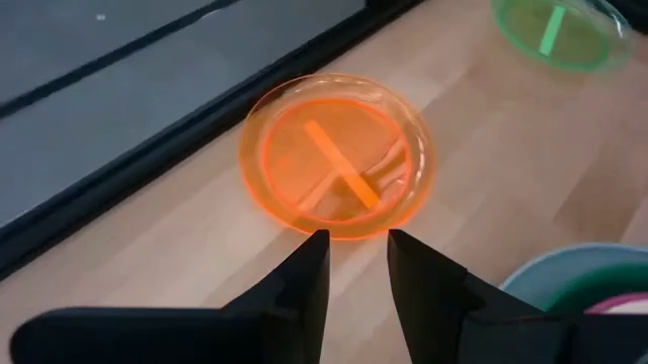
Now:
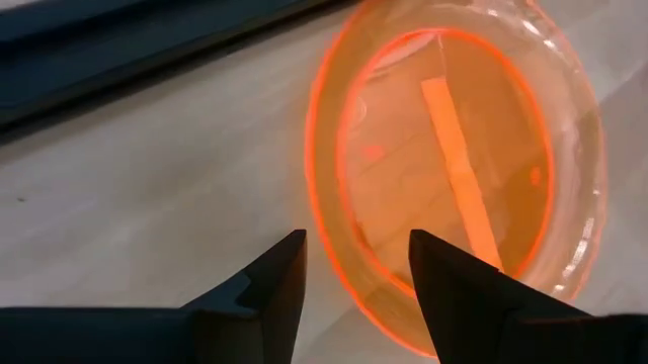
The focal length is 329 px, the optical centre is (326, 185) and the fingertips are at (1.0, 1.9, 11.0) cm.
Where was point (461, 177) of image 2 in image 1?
[337, 161]
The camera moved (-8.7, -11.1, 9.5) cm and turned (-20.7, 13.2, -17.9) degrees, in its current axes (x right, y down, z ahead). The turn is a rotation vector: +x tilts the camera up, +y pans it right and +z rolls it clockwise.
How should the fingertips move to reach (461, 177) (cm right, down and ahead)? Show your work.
In image 1: (337, 161)
Lens distortion: small
With the camera's turn undone = (337, 161) rotated by (20.7, -13.2, 17.9) degrees = (286, 25)
Shift in x = 286 − 461 = -175 px
Pixels from centre = 286 − 326 = -40 px
Depth = (focal length × move right − pixels from centre × move ahead) / shift = (329 × (-8.7) − (-40) × 9.5) / (-175) = (-2862.3 − (-380)) / (-175) = -2482.3 / (-175) = 14.2 cm
Right of the camera = (x − centre x) × depth / focal length = (461 − 326) × 14.2 / 329 = 5.8 cm
Down from the camera = (y − centre y) × depth / focal length = (177 − 185) × 14.2 / 329 = -0.3 cm
Offset = (right, down, depth) − fingertips = (5.8, -0.3, 14.2) − (1.0, 1.9, 11.0) = (4.8, -2.2, 3.2) cm
Is that point where the fingertips would close? no
